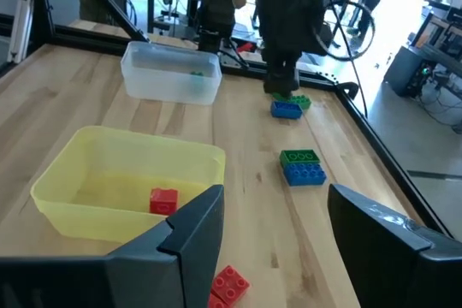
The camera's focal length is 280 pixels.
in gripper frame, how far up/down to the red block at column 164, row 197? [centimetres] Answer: For the arm to point straight at the red block at column 164, row 197, its up/down shift in the gripper's own frame is 11.3 cm down.
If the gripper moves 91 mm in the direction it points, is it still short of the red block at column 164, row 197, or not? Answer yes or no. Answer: yes
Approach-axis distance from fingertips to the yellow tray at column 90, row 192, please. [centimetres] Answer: Around 21.6 cm forward.
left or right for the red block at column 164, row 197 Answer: Left.
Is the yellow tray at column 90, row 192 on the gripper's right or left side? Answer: Left!
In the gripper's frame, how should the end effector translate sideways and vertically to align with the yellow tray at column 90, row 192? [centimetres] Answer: The gripper should go 22.2 cm left and 11.6 cm down.
